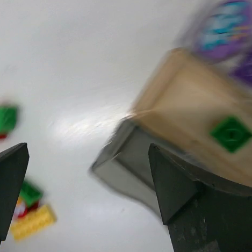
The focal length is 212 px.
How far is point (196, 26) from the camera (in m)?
0.24
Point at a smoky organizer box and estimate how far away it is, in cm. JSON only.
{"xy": [134, 166], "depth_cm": 28.4}
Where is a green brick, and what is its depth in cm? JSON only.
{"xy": [231, 134], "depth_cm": 23.1}
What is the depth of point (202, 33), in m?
0.24
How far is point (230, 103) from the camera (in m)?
0.23
